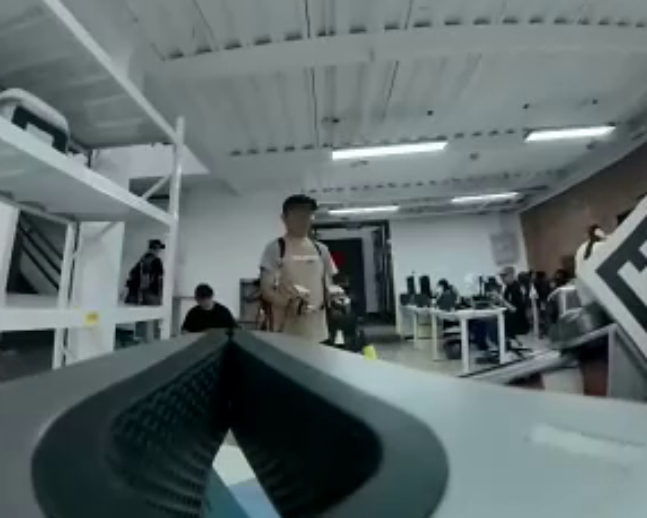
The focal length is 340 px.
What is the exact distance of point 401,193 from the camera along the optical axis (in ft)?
18.222

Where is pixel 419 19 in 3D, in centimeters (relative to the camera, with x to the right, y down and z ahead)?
(77.4, -161.3, 207.3)

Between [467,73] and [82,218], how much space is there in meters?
3.197

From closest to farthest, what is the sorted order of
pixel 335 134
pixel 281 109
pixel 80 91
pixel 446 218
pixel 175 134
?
pixel 80 91 → pixel 175 134 → pixel 281 109 → pixel 335 134 → pixel 446 218

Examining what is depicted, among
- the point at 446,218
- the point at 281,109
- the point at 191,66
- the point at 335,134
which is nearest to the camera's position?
the point at 191,66

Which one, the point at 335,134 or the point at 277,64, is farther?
the point at 335,134

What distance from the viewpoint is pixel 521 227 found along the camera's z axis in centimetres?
620.8

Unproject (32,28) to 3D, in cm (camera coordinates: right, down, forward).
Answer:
(-81.9, -64.5, 59.3)

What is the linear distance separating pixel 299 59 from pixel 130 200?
1.690 m

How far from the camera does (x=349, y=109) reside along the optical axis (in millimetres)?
3213

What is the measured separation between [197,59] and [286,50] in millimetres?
677

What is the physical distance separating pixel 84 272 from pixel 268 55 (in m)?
1.883

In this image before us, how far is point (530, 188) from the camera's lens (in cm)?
575.6

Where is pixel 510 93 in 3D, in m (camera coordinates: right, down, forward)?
(2.001, -1.553, 3.214)

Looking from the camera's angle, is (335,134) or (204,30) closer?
(204,30)

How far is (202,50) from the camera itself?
2074mm

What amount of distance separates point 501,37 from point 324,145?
2275 mm

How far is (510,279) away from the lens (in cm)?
482.0

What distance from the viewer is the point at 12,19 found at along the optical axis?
1.771 ft

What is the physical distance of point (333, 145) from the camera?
13.143ft

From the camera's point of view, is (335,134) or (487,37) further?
(335,134)

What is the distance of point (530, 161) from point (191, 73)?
525.4 cm

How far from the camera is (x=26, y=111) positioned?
26.56 inches
